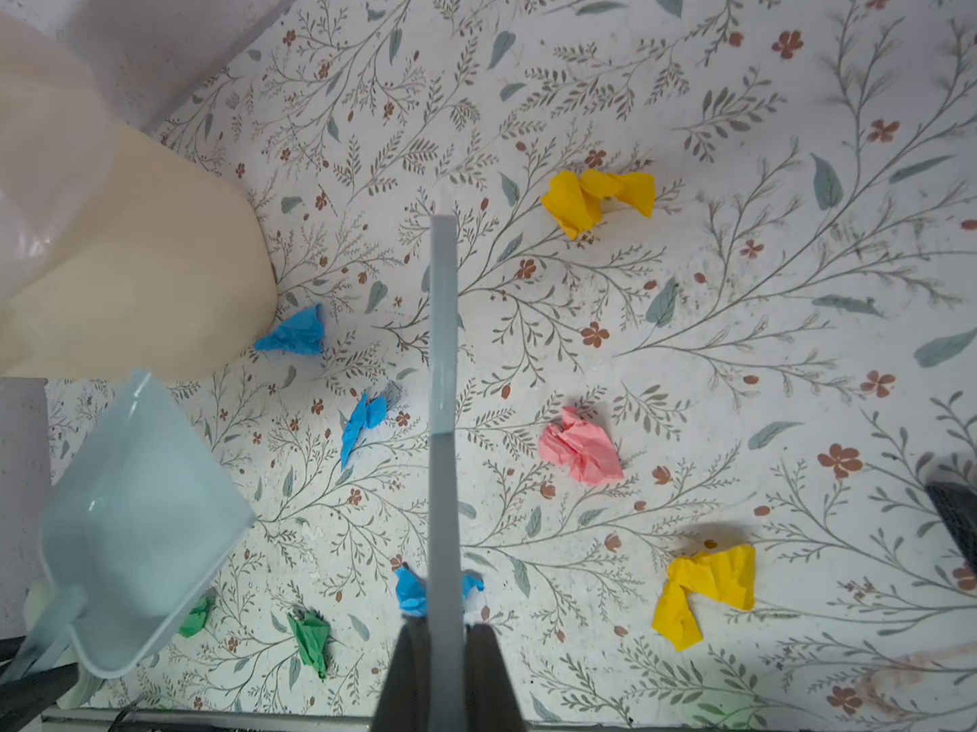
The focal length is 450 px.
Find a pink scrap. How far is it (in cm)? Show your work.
Location: (577, 447)
Edges: (570, 472), (602, 429)
Apparent span = √((602 − 570)² + (472 − 429)²) = 54 px
Physical span ≈ 3.8 cm
Depth = focal length × physical span / apparent span = 450 × 3.8 / 54 = 31.7 cm
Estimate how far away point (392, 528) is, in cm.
41.3
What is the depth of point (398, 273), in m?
0.43
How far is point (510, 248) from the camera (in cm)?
37.4
